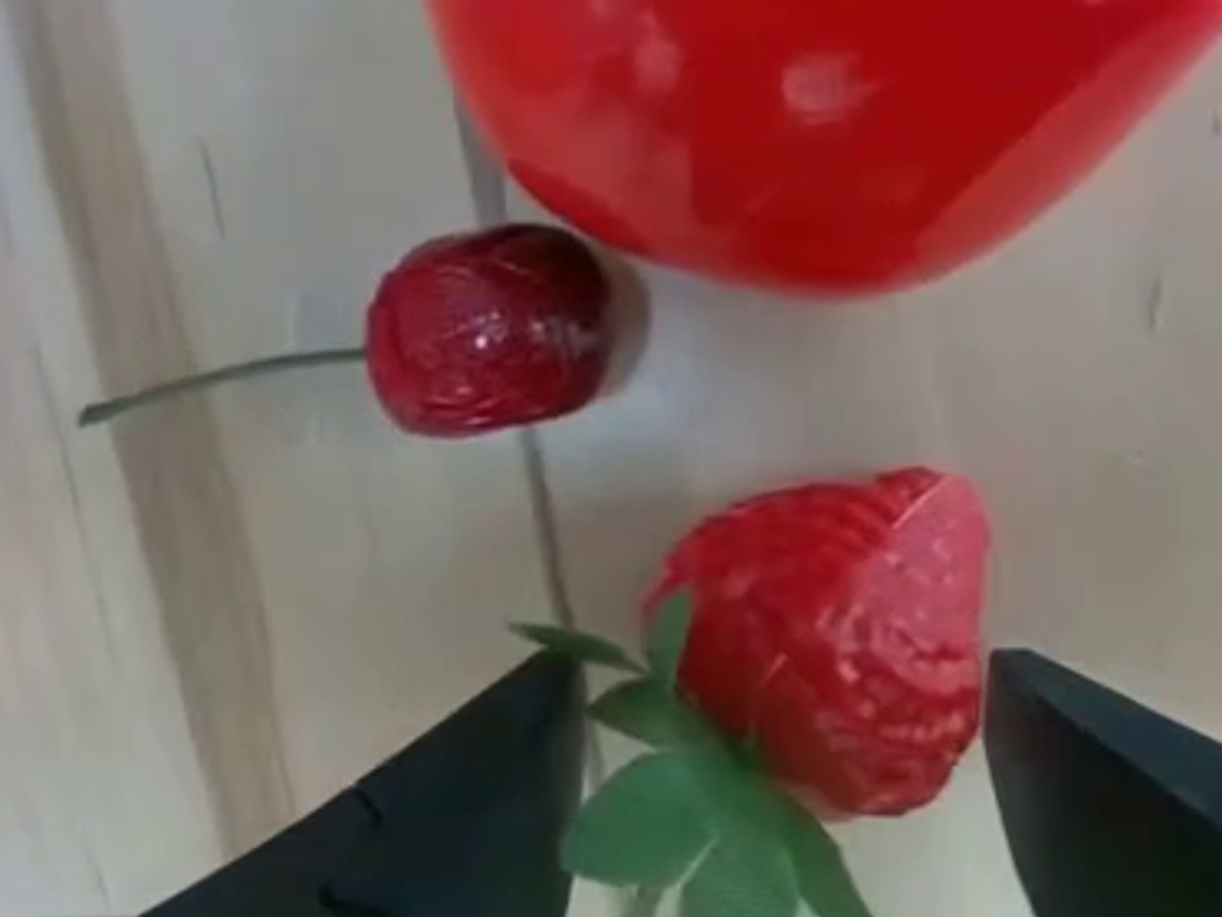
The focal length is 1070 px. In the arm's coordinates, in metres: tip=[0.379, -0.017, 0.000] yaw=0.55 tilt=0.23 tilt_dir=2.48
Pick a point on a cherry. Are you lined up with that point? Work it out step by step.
Cherry: pixel (487, 327)
Where the gripper would land: (815, 694)
Gap right in the picture ≈ -0.029 m
Gap up in the picture ≈ 0.037 m
Picture right, in the arm's axes = (cos(yaw), sin(yaw)) = (cos(0.55), sin(0.55)) = (0.853, 0.523)
Picture up, in the arm's axes = (-sin(yaw), cos(yaw)) = (-0.523, 0.853)
Move = gap right · picture right + gap up · picture up = -0.029 · (0.853, 0.523) + 0.037 · (-0.523, 0.853) = (-0.044, 0.016) m
New position = tip + move = (0.379, -0.017) + (-0.044, 0.016) = (0.335, -0.001) m
Length of the move = √((-0.044)² + 0.016²) = 0.047 m
Lined up (within 0.02 m)? 0.047 ≥ 0.02, so no
